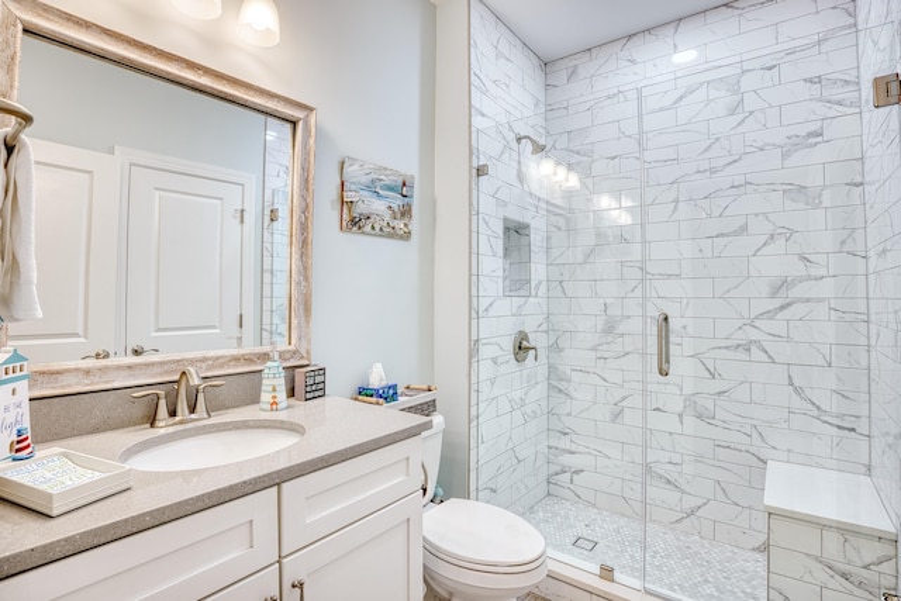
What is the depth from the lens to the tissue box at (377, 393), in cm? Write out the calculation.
Opposite edges: (356, 395), (398, 391)
Physical size across the view ≈ 16.8 cm
Apparent size = √((398 − 356)² + (395 − 391)²) = 42 px
Focal length ≈ 450 px
Depth = focal length × physical size / apparent size = 450 × 16.8 / 42 = 180.0 cm
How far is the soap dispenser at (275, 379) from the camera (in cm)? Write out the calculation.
Opposite edges: (273, 346), (273, 411)
Physical size across the view ≈ 20.1 cm
Apparent size = 411 − 346 = 65 px
Depth = focal length × physical size / apparent size = 450 × 20.1 / 65 = 139.2 cm
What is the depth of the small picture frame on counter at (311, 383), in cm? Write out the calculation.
Opposite edges: (309, 365), (309, 400)
Physical size across the view ≈ 11.9 cm
Apparent size = 400 − 365 = 35 px
Depth = focal length × physical size / apparent size = 450 × 11.9 / 35 = 153.0 cm
